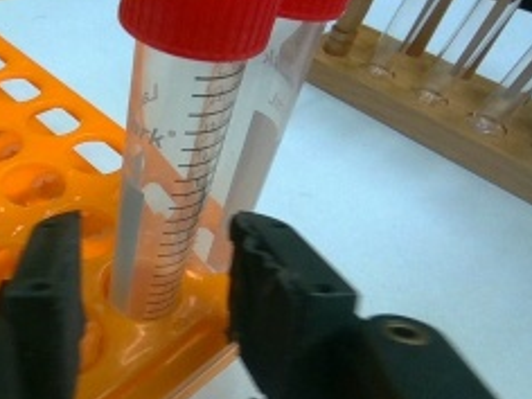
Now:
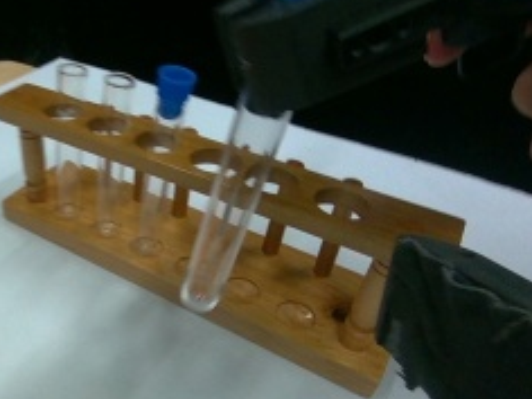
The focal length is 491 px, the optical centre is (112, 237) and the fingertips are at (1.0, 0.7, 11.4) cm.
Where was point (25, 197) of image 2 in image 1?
[324, 46]
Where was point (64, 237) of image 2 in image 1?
[371, 98]
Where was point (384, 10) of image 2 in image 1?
out of view
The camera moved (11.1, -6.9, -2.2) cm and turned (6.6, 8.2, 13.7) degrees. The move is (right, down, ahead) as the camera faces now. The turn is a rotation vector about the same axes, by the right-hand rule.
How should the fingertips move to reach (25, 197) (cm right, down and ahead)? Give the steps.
Match in image 1: (324, 46)
Lens distortion: small
With the camera's turn undone = (324, 46) rotated by (-6.6, -8.2, -13.7) degrees = (199, 82)
Parallax in x = 199 - 25 = 174 px
Pixels from centre = 199 - 112 = 87 px
Depth = (focal length * move right - pixels from centre * move ahead) / parallax = (491 * 11.1 - 87 * (-2.2)) / 174 = (5450.1 - (-191.4)) / 174 = 5641.5 / 174 = 32.4 cm
Right of the camera = (x - centre x) * depth / focal length = (25 - 112) * 32.4 / 491 = -5.7 cm
Down from the camera = (y - centre y) * depth / focal length = (197 - 237) * 32.4 / 491 = -2.6 cm
Offset = (right, down, depth) - fingertips = (-5.7, -2.6, 32.4) - (1.0, 0.7, 11.4) = (-6.7, -3.3, 21.0) cm
Between the fingers? no
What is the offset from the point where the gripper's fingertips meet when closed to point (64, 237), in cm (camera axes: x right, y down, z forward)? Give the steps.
Match in image 1: (371, 98)
Lens distortion: small
With the camera's turn undone = (371, 98) rotated by (-6.6, -8.2, -13.7) degrees = (252, 119)
Parallax in x = 252 - 64 = 188 px
Pixels from centre = 252 - 112 = 140 px
Depth = (focal length * move right - pixels from centre * move ahead) / parallax = (491 * 11.1 - 140 * (-2.2)) / 188 = (5450.1 - (-308)) / 188 = 5758.1 / 188 = 30.6 cm
Right of the camera = (x - centre x) * depth / focal length = (64 - 112) * 30.6 / 491 = -3.0 cm
Down from the camera = (y - centre y) * depth / focal length = (237 - 237) * 30.6 / 491 = 0.0 cm
Offset = (right, down, depth) - fingertips = (-3.0, 0.0, 30.6) - (1.0, 0.7, 11.4) = (-4.0, -0.7, 19.2) cm
Between the fingers? no
